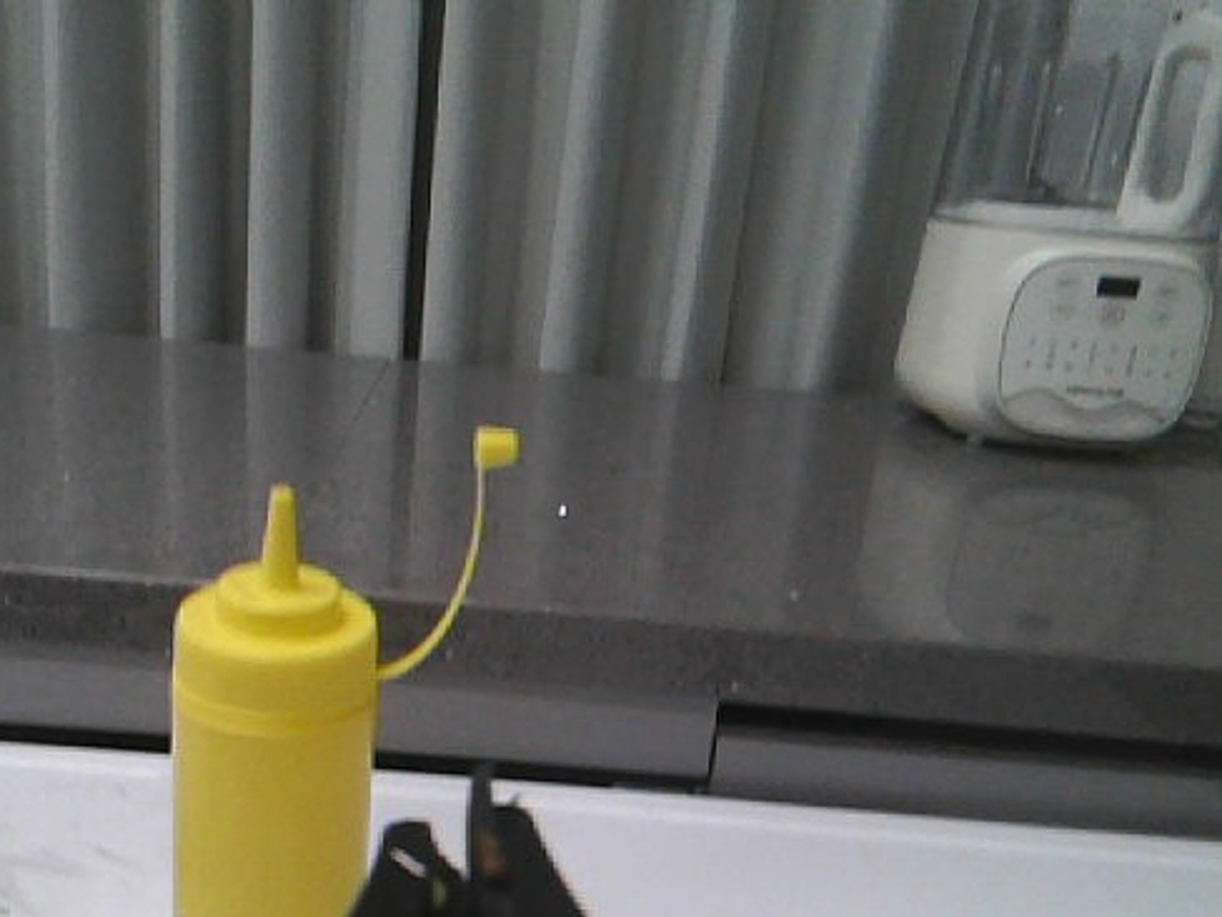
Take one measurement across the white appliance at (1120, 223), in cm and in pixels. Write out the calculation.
True span ≈ 21.9 cm
Endpoints: (939, 187), (1219, 243)
Span in pixels = √((1219 − 939)² + (243 − 187)²) = 286 px
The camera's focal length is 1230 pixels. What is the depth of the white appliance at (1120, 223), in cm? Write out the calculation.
Distance = focal length × true span ÷ span in pixels = 1230 × 21.9 ÷ 286 = 94.2 cm
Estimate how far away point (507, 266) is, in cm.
118.0
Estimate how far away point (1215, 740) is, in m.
0.60
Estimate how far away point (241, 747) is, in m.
0.36
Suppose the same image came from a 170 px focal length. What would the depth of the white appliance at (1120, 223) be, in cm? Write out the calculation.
Distance = focal length × true span ÷ span in pixels = 170 × 21.9 ÷ 286 = 13.0 cm
